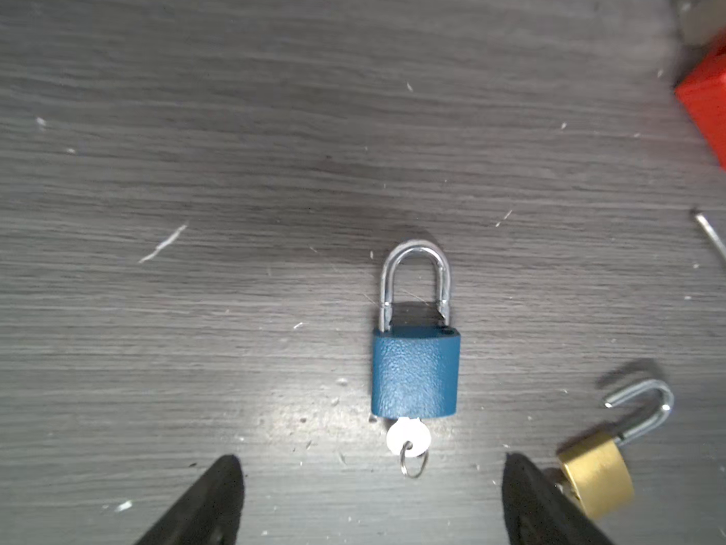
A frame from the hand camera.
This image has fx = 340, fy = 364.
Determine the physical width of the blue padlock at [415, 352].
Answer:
around 3.5 centimeters
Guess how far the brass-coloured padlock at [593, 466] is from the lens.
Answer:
around 16.7 centimeters
